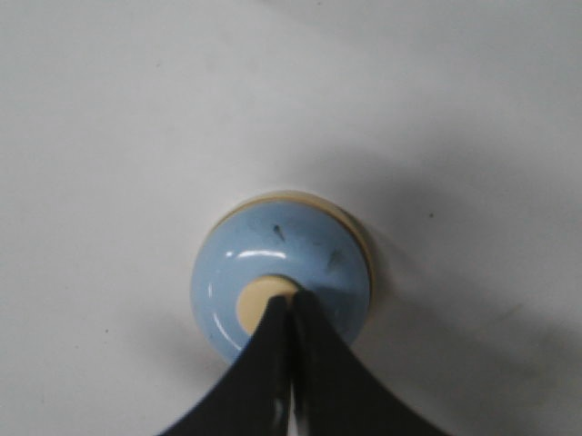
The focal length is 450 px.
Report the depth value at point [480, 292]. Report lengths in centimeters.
16.5 centimeters.
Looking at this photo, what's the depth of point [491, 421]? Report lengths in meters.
0.170 meters.
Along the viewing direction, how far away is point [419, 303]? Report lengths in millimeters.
168 millimeters.
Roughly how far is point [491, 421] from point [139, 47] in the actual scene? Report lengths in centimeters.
19.3 centimeters.
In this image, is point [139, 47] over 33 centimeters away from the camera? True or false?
False.
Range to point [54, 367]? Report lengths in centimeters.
18.4 centimeters.
